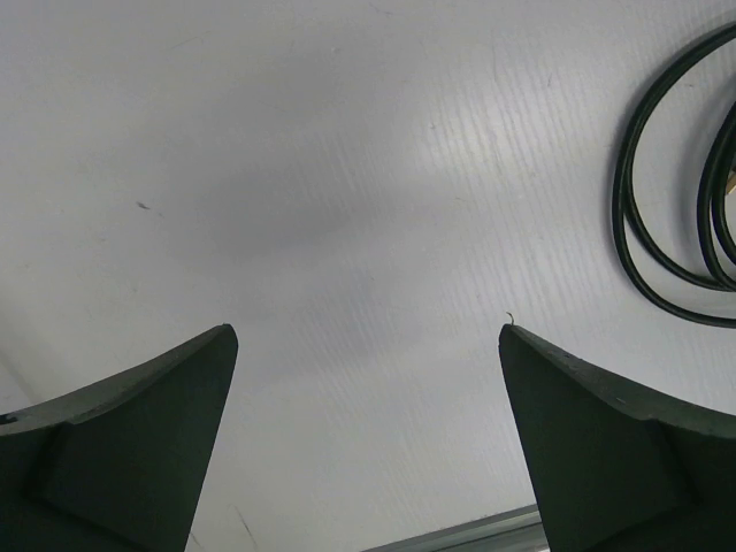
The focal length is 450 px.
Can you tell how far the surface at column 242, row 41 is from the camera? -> roughly 8.9in
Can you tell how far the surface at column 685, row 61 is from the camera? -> roughly 8.1in
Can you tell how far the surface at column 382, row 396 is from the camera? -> roughly 11.2in
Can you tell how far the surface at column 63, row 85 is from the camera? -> roughly 9.5in
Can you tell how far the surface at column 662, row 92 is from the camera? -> roughly 8.4in
